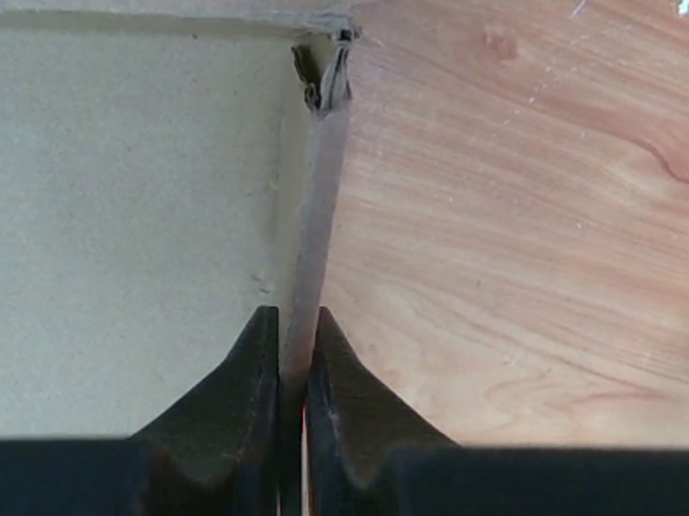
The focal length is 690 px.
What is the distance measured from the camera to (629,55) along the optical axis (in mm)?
157

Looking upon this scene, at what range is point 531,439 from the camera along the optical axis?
0.20 m

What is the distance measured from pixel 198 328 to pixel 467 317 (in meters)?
0.07

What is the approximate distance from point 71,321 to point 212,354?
3.5 centimetres

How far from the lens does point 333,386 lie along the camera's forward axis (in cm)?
9.9

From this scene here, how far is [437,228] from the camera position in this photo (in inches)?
6.64

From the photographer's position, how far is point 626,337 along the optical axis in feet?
0.64

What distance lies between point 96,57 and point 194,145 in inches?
1.06

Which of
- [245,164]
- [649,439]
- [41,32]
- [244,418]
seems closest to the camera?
[244,418]

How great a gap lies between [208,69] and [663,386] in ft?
0.51

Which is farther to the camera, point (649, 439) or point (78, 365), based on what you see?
point (649, 439)

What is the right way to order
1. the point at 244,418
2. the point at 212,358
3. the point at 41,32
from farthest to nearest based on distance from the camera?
1. the point at 212,358
2. the point at 41,32
3. the point at 244,418

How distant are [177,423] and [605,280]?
13.4cm

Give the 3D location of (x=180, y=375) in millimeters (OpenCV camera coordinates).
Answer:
(-42, 30, 173)

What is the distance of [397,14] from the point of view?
14.4 cm

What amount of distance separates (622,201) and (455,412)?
72mm

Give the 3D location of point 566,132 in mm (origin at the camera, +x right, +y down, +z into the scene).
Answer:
(52, -29, 163)

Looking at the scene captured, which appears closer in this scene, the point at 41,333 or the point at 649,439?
the point at 41,333

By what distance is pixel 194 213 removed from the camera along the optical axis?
0.15 meters

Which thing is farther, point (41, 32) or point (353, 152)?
point (353, 152)

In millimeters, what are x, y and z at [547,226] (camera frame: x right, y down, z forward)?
(50, -8, 174)

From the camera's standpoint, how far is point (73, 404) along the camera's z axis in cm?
17.1

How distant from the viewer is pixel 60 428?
0.17 metres
